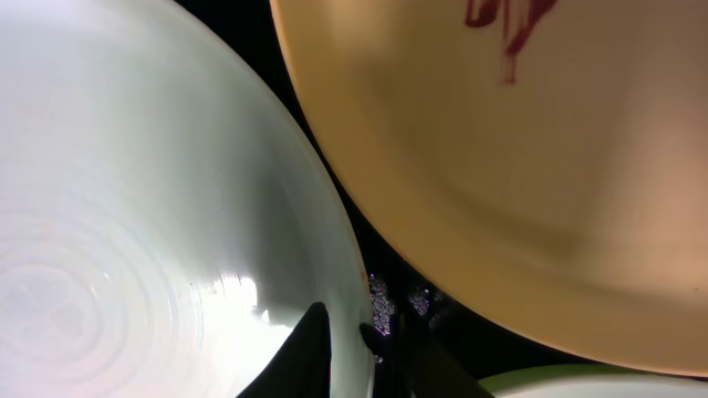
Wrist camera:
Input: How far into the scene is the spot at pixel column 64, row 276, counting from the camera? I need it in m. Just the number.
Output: 0.101
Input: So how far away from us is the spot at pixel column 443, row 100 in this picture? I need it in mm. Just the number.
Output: 87
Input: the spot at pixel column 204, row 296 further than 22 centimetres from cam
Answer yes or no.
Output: no
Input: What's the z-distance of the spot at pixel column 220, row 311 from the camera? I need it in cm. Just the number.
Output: 10.2
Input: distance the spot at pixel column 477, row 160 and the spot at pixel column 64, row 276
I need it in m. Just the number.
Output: 0.118
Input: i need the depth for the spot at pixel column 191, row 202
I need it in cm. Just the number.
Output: 9.4
